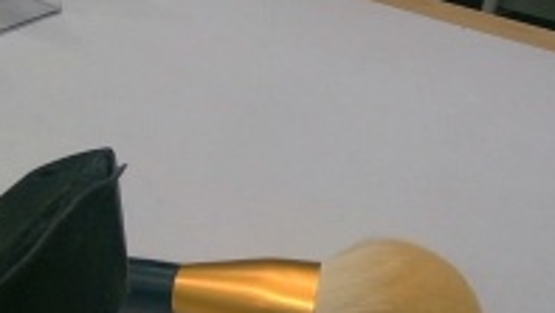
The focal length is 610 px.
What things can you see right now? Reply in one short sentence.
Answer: I see a makeup brush, a dark object at the left, a pale tabletop and part of a clear item in the top left corner.
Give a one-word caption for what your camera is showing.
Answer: Brush
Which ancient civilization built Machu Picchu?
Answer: The Inca
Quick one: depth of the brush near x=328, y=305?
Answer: about 185 mm
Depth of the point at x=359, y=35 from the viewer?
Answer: about 416 mm
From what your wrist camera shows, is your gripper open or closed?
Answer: Can't tell from this view
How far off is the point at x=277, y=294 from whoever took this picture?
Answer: about 193 mm
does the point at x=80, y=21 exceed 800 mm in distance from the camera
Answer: no
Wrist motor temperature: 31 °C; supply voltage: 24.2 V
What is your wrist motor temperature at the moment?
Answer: 31 °C
